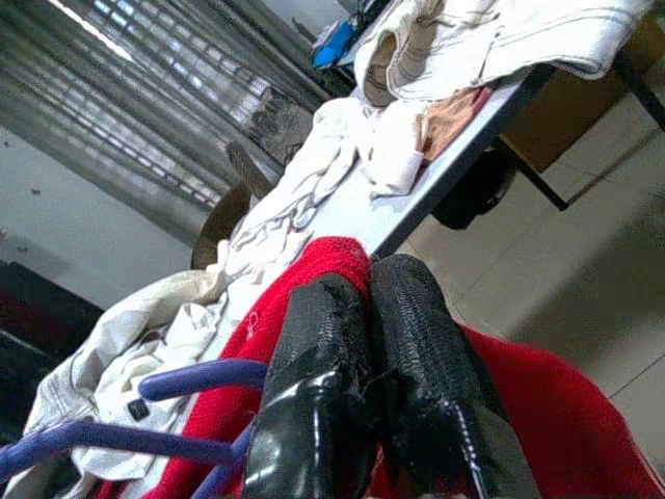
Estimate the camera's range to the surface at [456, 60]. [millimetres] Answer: 444 mm
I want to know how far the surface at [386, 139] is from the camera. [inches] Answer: 18.7 in
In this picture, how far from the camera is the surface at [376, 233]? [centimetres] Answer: 40.9 cm
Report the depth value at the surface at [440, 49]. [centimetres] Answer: 48.8 cm
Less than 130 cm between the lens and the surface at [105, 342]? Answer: yep
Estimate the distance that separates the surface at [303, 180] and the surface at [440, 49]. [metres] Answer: 0.270 m
